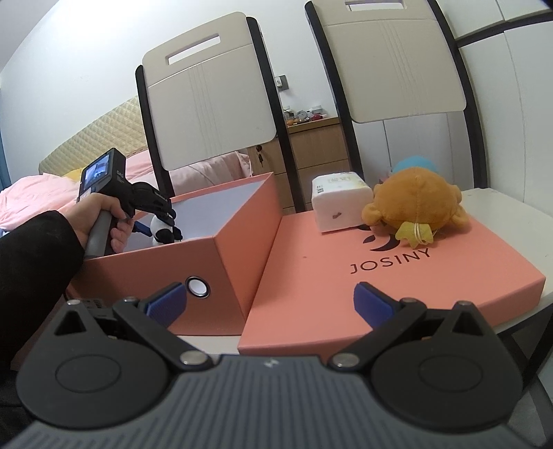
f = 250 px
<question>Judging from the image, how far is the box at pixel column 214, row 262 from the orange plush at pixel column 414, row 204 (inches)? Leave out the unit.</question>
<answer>8.8</answer>
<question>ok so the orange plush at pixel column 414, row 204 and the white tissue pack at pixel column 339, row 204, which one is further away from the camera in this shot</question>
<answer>white tissue pack</answer>
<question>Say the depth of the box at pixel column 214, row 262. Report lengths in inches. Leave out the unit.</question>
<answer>8.9</answer>
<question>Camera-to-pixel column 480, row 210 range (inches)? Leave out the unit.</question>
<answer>14.0</answer>
